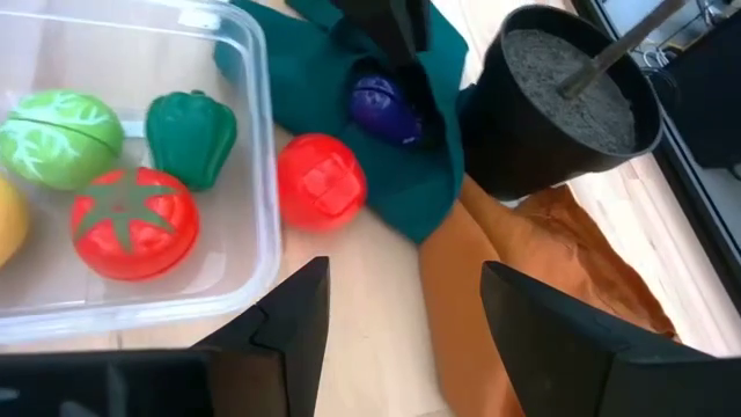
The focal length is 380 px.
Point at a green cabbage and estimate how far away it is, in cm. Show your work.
Location: (61, 138)
Edges: (50, 187), (71, 91)
Span in pixels = sqrt((71 - 50)^2 + (187 - 91)^2) = 98 px
Real span: about 4.8 cm
Distance from the camera = focal length * real span / span in pixels = 380 * 4.8 / 98 = 18.6 cm
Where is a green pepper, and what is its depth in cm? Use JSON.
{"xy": [191, 139], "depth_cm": 20.0}
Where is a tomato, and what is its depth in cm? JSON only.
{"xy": [119, 220], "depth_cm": 16.3}
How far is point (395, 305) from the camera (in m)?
0.239
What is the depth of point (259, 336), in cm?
6.3
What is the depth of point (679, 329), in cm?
30.3
